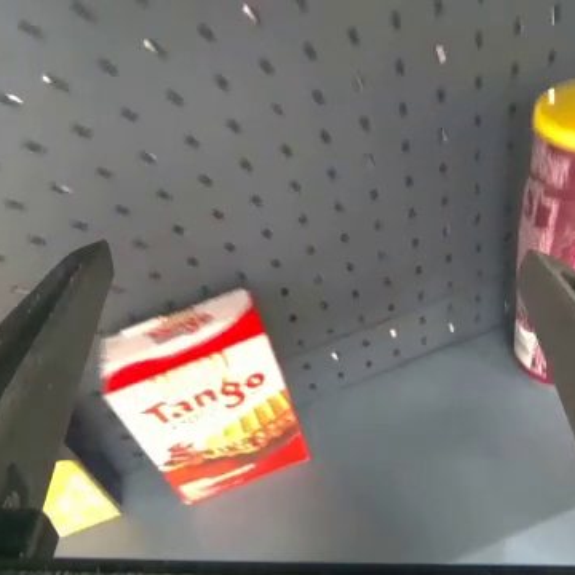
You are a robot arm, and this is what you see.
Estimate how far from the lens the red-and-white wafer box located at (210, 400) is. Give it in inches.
12.9 inches.

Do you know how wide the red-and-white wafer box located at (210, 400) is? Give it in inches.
4.0 inches.

